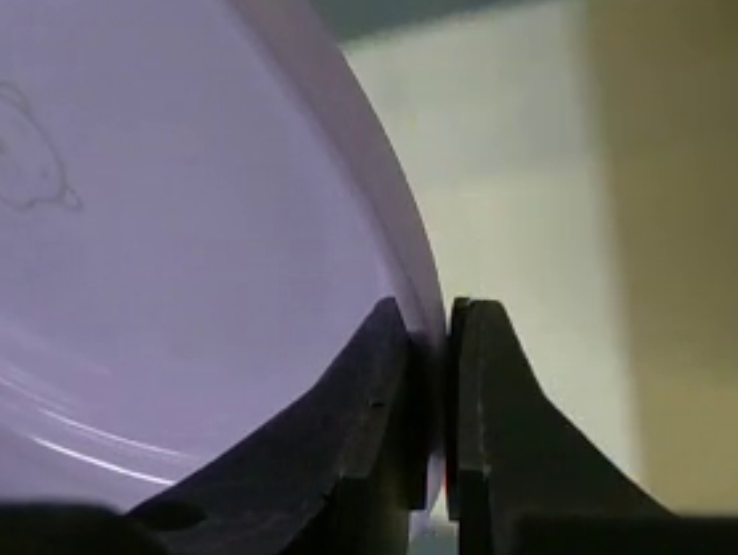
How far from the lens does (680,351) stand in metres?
0.35

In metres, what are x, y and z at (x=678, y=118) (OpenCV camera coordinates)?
(0.103, -0.053, 0.338)

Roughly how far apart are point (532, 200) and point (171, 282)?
0.733ft

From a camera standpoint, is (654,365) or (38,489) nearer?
(38,489)

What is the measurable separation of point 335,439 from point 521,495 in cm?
2.1

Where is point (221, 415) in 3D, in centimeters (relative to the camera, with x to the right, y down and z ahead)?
(-2.6, 2.5, 19.8)

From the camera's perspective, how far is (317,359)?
0.568 feet

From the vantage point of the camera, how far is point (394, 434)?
10.2cm

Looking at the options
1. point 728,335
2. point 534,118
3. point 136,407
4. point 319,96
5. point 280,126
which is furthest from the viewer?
point 534,118

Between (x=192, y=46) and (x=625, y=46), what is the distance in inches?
9.58

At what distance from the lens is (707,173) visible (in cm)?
33.3

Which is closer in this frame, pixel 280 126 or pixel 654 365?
pixel 280 126

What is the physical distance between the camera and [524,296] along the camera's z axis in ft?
1.27

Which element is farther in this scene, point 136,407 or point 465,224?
point 465,224

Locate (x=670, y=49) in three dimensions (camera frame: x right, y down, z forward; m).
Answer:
(0.101, -0.076, 0.336)

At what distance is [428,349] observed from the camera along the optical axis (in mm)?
126

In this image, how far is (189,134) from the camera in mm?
150

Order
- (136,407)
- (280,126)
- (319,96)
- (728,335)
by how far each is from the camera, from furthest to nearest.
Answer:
(728,335)
(136,407)
(280,126)
(319,96)

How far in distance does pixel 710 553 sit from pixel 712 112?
32.0 centimetres

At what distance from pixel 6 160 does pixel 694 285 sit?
238mm

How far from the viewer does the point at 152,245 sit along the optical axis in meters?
0.17

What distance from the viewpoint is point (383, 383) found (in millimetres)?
111

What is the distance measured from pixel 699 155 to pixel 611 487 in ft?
0.90
